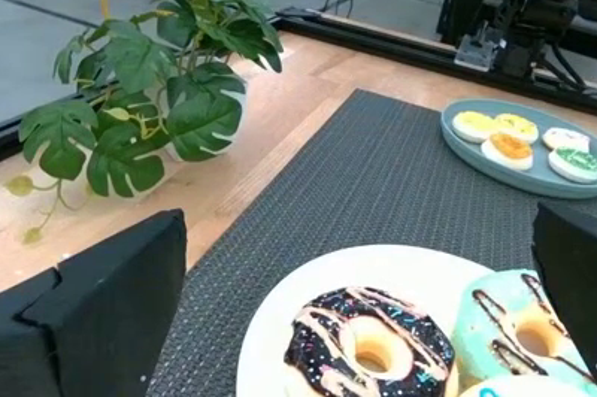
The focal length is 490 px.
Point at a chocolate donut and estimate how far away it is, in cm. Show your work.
Location: (369, 349)
Opposite edges: (290, 342), (449, 342)
Size in the image = 449 - 290 = 159 px
Physical size ≈ 7.7 cm
Depth = focal length * physical size / size in the image = 490 * 7.7 / 159 = 23.7 cm
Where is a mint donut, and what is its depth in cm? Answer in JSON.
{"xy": [511, 338], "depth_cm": 23.9}
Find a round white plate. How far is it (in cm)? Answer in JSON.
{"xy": [421, 275], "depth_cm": 29.2}
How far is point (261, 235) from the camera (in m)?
0.338
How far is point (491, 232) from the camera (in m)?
0.386
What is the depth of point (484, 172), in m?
0.466
